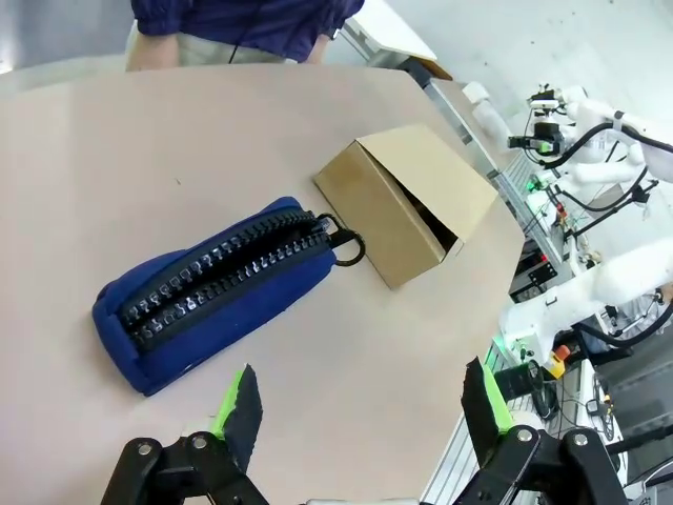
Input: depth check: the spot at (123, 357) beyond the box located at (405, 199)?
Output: Nope.
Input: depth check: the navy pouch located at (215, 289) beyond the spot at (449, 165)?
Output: Nope.
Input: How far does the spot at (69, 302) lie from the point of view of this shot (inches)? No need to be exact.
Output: 10 inches.
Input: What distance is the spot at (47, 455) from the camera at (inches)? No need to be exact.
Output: 7 inches.
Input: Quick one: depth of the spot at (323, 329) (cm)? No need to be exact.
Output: 40 centimetres.
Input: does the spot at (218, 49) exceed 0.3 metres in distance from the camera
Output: Yep.
